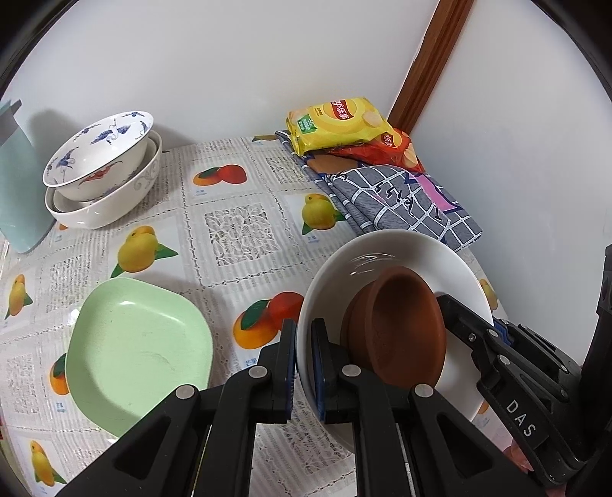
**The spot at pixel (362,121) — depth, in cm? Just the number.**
34.0

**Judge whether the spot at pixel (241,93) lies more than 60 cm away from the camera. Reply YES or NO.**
NO.

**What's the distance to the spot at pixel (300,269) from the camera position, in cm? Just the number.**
27.3

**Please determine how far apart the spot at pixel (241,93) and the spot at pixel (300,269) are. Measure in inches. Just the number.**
13.5

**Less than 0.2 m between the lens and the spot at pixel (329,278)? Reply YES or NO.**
YES.

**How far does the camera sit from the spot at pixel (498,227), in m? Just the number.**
0.406

